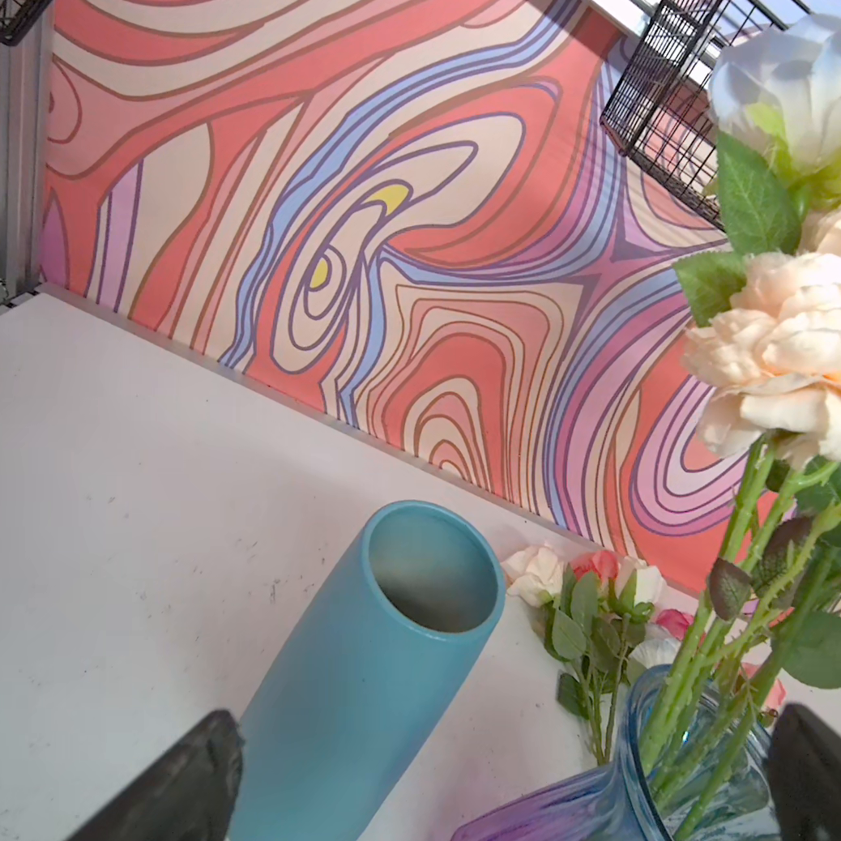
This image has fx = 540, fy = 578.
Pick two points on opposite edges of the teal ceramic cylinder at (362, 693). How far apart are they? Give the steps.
Real span ≈ 7.8 cm
Edges: (284, 644), (427, 734)
Span in the image = √((427 - 284)² + (734 - 644)²) = 169 px
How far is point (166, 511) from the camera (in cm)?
43.3
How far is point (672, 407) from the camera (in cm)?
63.1
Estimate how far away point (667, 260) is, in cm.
54.6
